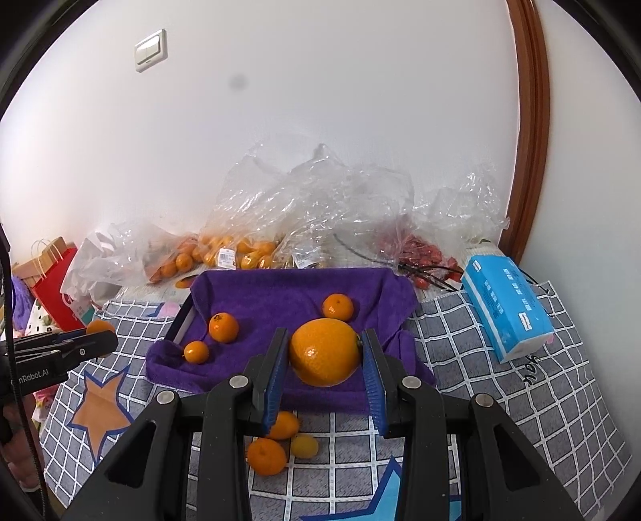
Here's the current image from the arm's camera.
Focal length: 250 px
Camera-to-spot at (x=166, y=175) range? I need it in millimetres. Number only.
446
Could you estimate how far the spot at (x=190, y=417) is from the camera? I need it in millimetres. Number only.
62
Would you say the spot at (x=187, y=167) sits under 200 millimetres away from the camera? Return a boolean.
False
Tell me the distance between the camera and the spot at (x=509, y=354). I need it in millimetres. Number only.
234
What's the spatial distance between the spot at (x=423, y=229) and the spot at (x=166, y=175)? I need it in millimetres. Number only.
566
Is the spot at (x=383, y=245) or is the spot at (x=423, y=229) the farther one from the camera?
spot at (x=423, y=229)
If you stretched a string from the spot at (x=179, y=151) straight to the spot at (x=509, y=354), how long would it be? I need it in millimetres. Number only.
678
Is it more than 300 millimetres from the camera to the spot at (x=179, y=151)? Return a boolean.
True
